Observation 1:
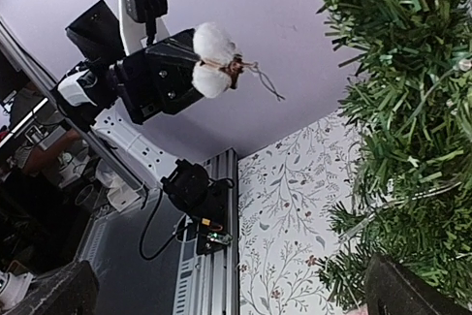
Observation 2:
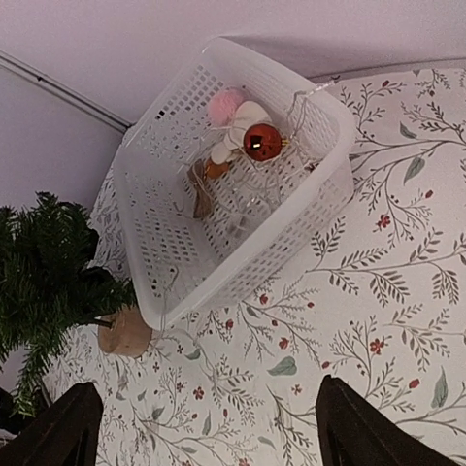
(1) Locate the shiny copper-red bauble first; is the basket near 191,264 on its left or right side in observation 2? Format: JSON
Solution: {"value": "left"}
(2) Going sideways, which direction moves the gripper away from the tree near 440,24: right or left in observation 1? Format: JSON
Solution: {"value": "left"}
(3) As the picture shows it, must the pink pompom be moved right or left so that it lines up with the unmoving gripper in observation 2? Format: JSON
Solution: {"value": "left"}
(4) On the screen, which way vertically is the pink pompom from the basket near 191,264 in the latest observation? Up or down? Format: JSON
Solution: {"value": "up"}
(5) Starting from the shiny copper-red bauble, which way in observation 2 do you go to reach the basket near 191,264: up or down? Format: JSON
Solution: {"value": "down"}
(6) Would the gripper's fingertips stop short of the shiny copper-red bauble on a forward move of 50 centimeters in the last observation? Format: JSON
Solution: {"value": false}
